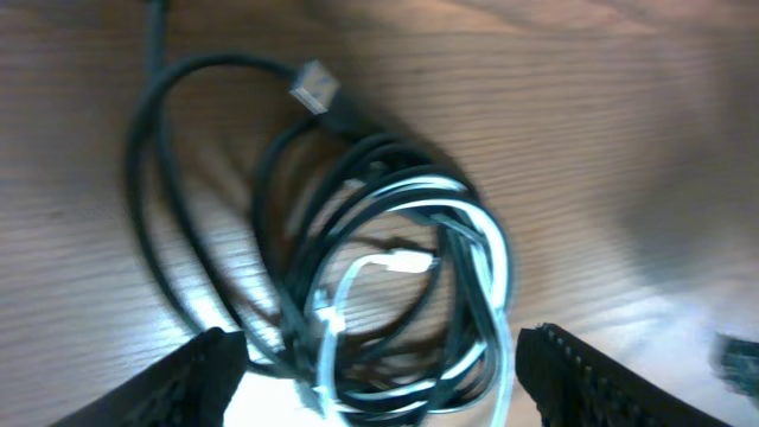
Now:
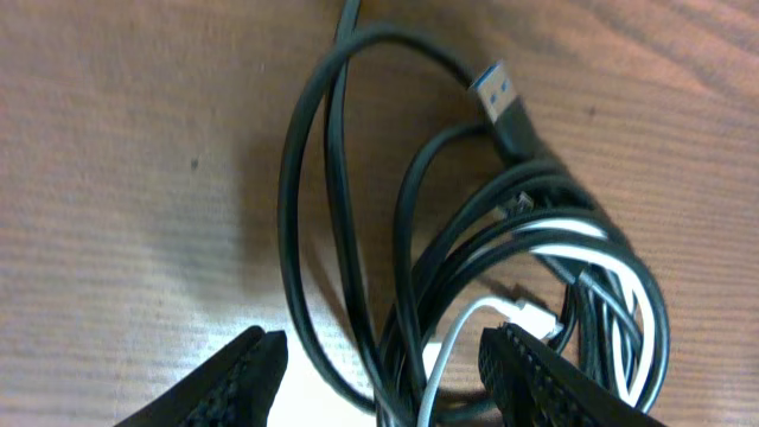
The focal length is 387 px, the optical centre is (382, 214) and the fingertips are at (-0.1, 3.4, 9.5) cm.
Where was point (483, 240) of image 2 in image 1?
[345, 210]
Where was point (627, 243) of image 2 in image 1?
[469, 182]
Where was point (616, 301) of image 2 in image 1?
[467, 229]
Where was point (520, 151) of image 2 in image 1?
[354, 131]
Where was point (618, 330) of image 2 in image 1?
[475, 251]
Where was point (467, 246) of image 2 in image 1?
[333, 218]
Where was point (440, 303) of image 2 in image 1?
[319, 272]
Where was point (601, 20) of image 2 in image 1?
out of view
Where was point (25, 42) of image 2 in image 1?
out of view
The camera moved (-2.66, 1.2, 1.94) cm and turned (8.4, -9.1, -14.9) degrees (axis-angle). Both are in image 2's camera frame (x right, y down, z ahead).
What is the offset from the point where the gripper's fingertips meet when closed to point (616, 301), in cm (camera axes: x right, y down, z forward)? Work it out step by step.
Same point in image 1: (467, 229)
Lens distortion: small
With the camera's turn undone = (467, 229) rotated by (-8.4, 9.1, 14.9) degrees = (521, 320)
Shift in x = 521 - 616 = -95 px
Pixels from centre = 521 - 382 = 139 px
Depth = (focal length × move right - pixels from centre × move ahead) / shift = (387 × (-2.66) - 139 × 1.94) / (-95) = (-1029.42 - 269.66) / (-95) = -1299.08 / (-95) = 13.7 cm
Right of the camera = (x - centre x) × depth / focal length = (616 - 382) × 13.7 / 387 = 8.3 cm
Down from the camera = (y - centre y) × depth / focal length = (301 - 214) × 13.7 / 387 = 3.1 cm
From the fingertips = (right, down, depth) - fingertips = (8.3, 3.1, 13.7) - (-0.1, 3.4, 9.5) = (8.4, -0.3, 4.2) cm
Between the fingers? no
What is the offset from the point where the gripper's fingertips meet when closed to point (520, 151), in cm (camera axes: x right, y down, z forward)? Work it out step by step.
Same point in image 1: (354, 131)
Lens distortion: small
With the camera's turn undone = (354, 131) rotated by (-8.4, 9.1, 14.9) degrees = (430, 192)
Shift in x = 430 - 520 = -90 px
Pixels from centre = 430 - 382 = 48 px
Depth = (focal length × move right - pixels from centre × move ahead) / shift = (387 × (-2.66) - 48 × 1.94) / (-90) = (-1029.42 - 93.12) / (-90) = -1122.54 / (-90) = 12.5 cm
Right of the camera = (x - centre x) × depth / focal length = (520 - 382) × 12.5 / 387 = 4.5 cm
Down from the camera = (y - centre y) × depth / focal length = (151 - 214) × 12.5 / 387 = -2.0 cm
From the fingertips = (right, down, depth) - fingertips = (4.5, -2.0, 12.5) - (-0.1, 3.4, 9.5) = (4.6, -5.4, 3.0) cm
Between the fingers? no
